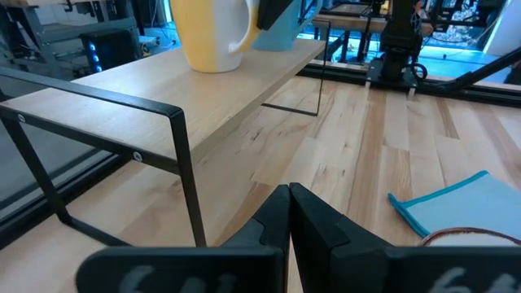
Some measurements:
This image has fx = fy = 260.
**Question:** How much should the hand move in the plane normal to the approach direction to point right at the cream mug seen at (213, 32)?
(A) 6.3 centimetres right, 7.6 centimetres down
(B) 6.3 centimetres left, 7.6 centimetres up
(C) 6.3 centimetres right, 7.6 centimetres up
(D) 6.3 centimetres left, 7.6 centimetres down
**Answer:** B

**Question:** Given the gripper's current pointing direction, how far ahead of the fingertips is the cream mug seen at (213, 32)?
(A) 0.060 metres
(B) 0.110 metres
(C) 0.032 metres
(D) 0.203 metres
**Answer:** D

